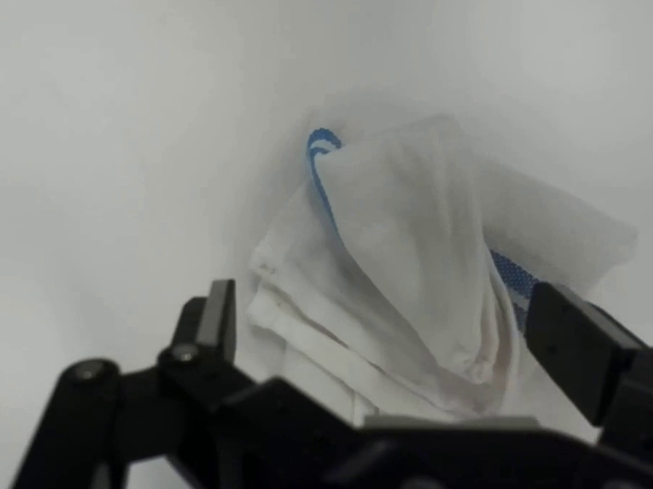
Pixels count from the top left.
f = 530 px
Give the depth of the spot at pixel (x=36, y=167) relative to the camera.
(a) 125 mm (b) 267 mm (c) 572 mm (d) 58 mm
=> b
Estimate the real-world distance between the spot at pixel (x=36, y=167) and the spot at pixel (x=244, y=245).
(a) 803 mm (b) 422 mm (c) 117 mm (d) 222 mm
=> c
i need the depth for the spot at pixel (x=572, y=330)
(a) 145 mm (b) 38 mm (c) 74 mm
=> a
